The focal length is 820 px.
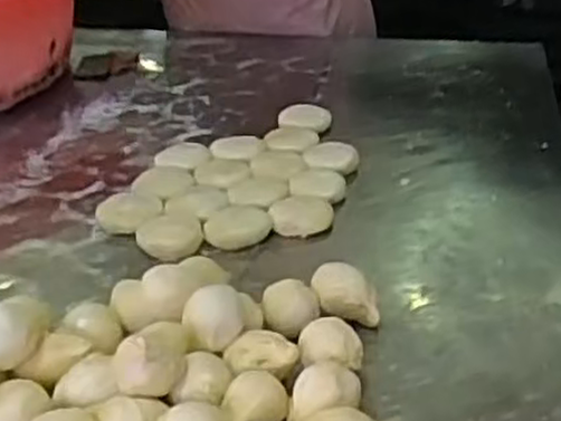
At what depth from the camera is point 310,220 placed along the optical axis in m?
0.728

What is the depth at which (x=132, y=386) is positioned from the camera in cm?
50.6

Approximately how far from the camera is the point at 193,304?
0.554 m

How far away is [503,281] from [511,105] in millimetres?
334

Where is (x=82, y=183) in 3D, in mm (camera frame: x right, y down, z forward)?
(-195, -26, 845)

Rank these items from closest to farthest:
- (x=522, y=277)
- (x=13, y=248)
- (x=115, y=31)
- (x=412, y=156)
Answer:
(x=522, y=277) < (x=13, y=248) < (x=412, y=156) < (x=115, y=31)

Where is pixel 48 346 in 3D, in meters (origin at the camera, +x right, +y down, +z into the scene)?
(-0.151, 0.090, 0.556)

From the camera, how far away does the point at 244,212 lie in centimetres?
74.0

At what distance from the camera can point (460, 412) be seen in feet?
1.708

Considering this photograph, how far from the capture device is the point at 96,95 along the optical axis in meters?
1.049

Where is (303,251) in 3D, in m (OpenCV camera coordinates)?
(0.020, 0.036, 0.709)

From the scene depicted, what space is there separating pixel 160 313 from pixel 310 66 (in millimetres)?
567

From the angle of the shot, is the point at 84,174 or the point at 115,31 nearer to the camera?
the point at 84,174

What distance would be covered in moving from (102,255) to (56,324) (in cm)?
14.5

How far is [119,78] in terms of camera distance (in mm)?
1081

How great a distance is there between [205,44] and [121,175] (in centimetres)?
36.8

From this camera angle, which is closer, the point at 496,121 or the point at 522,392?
the point at 522,392

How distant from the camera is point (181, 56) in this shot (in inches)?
45.20

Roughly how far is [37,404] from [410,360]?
24.5 centimetres

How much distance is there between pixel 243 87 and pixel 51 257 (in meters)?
0.383

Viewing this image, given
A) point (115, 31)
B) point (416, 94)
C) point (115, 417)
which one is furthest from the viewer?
point (115, 31)

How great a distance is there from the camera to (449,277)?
0.647m
